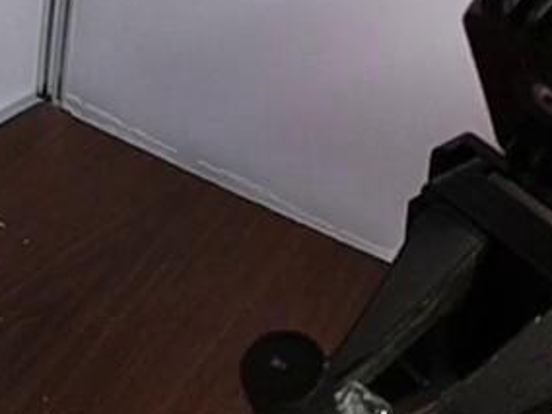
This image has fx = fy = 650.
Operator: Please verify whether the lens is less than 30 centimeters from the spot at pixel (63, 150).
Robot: No
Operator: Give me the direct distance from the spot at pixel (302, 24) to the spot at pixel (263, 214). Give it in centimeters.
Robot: That's roughly 21.8 centimeters.
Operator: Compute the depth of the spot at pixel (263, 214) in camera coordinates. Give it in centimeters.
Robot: I'd say 74.5 centimeters.
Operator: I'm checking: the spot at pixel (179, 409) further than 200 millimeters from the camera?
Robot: Yes
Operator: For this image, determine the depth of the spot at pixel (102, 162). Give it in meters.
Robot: 0.749 meters, roughly.
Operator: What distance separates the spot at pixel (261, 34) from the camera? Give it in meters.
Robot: It's 0.716 meters away.
